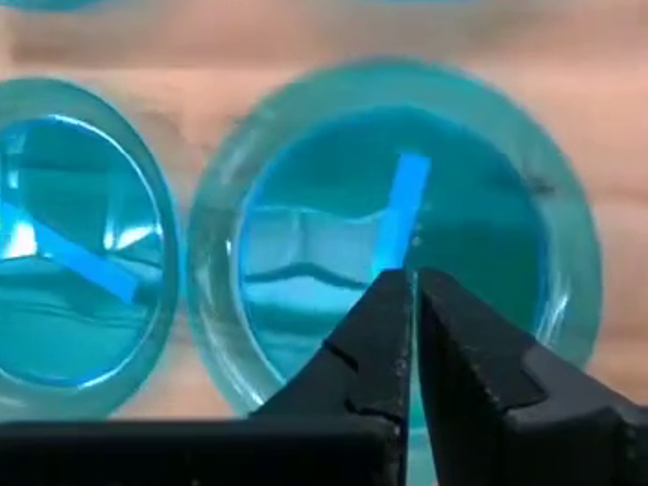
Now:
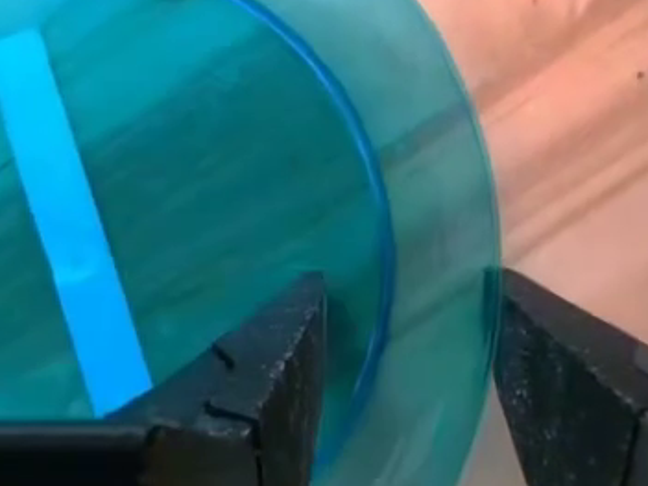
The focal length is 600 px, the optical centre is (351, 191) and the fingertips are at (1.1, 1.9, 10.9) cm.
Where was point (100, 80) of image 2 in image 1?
[440, 204]
